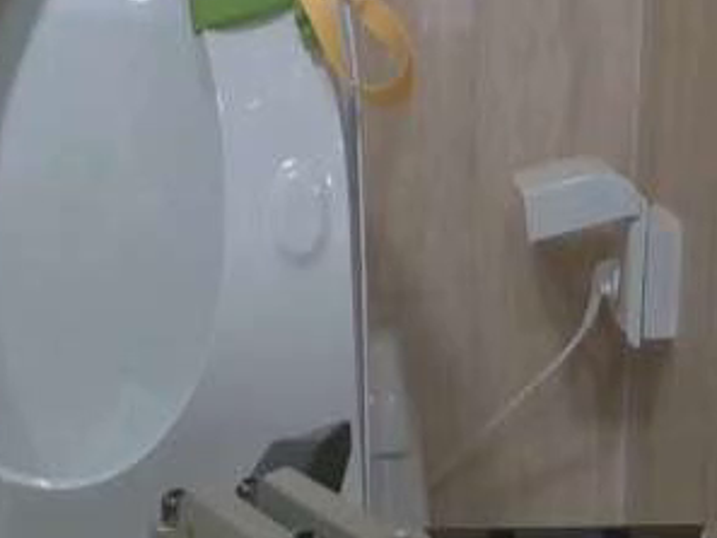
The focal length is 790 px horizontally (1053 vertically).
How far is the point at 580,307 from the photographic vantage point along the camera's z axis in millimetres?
837

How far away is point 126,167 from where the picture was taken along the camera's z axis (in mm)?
580

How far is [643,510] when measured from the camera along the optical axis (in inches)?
31.07

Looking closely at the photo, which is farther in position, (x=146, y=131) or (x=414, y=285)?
(x=414, y=285)

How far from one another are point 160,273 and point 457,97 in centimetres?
38.1

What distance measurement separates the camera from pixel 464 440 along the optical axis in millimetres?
860

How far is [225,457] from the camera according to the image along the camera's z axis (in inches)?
19.08

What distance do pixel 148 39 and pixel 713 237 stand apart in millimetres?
468

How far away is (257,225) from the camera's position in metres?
0.498

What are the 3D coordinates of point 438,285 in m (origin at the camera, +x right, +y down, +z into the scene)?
(0.087, 0.014, 0.855)

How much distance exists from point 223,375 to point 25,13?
0.823 ft

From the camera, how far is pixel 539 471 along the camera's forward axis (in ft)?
2.779

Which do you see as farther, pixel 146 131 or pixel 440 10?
pixel 440 10

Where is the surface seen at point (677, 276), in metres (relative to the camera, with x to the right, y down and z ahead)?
(0.301, 0.007, 0.707)

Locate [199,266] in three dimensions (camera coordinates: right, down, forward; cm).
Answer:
(-10.6, -0.2, 56.7)

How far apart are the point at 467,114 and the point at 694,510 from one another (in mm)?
380

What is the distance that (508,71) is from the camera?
32.61 inches

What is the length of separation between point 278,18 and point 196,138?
0.094 metres

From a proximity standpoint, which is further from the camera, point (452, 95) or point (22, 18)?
point (452, 95)

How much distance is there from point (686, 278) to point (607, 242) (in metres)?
0.120

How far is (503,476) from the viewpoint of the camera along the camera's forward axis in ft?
2.795
